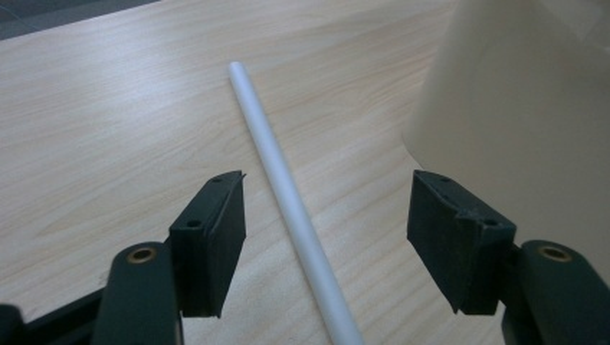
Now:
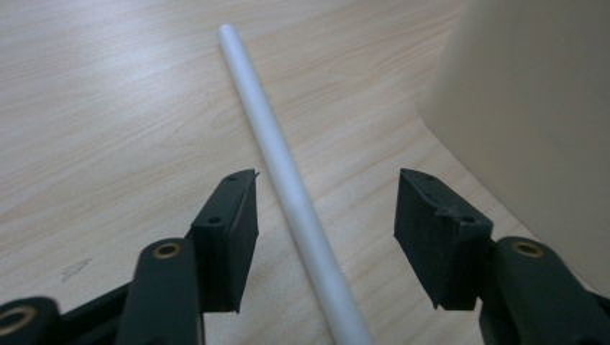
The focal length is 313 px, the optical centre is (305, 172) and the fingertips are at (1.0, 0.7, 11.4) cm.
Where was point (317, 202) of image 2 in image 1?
[314, 218]
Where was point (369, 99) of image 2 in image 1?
[359, 128]
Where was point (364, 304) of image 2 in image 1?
[354, 303]
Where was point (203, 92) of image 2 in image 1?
[215, 121]
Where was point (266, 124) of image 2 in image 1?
[271, 149]
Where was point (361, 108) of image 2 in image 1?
[353, 136]
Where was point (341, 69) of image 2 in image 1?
[335, 101]
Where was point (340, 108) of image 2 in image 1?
[334, 136]
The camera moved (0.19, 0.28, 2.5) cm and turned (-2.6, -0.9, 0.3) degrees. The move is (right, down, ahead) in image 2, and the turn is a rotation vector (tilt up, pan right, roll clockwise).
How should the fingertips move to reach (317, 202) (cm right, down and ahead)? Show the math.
In image 1: (314, 218)
Lens distortion: small
Without the rotation = (314, 218) rotated by (2.6, 0.9, -0.3) degrees = (319, 204)
Shift in x = 319 - 317 = 2 px, too small to triangulate
Depth by eye ≈ 14.3 cm
Right of the camera = (x - centre x) * depth / focal length = (317 - 305) * 14.3 / 313 = 0.5 cm
Down from the camera = (y - centre y) * depth / focal length = (202 - 172) * 14.3 / 313 = 1.4 cm
From the fingertips = (right, down, depth) - fingertips = (0.5, 1.4, 14.3) - (1.0, 0.7, 11.4) = (-0.5, 0.7, 2.9) cm
Would closing now pinch that exact spot? no
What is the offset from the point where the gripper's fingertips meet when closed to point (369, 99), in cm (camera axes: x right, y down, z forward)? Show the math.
In image 1: (359, 128)
Lens distortion: small
Without the rotation = (359, 128) rotated by (2.6, 0.9, -0.3) degrees = (364, 113)
Shift in y = 113 - 99 = 14 px
Pixels from centre = 113 - 172 = -59 px
Depth = (focal length * move down - pixels from centre * move ahead) / shift = (313 * 0.28 - (-59) * 2.5) / 14 = (87.64 - (-147.5)) / 14 = 235.14 / 14 = 16.8 cm
Right of the camera = (x - centre x) * depth / focal length = (369 - 305) * 16.8 / 313 = 3.4 cm
Down from the camera = (y - centre y) * depth / focal length = (99 - 172) * 16.8 / 313 = -3.9 cm
From the fingertips = (right, down, depth) - fingertips = (3.4, -3.9, 16.8) - (1.0, 0.7, 11.4) = (2.4, -4.6, 5.4) cm
Would closing now pinch that exact spot? no
